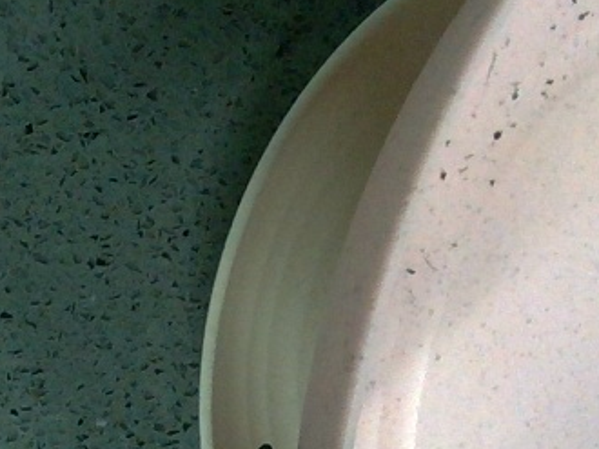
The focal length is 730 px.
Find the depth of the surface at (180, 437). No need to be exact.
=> The depth is 17 cm.
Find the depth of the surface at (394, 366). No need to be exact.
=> The depth is 11 cm.
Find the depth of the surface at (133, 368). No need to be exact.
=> The depth is 17 cm.
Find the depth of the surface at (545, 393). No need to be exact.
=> The depth is 13 cm.
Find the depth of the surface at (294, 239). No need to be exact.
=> The depth is 16 cm.
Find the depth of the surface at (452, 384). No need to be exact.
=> The depth is 12 cm.
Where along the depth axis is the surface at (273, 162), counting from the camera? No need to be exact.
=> It's roughly 16 cm from the lens.
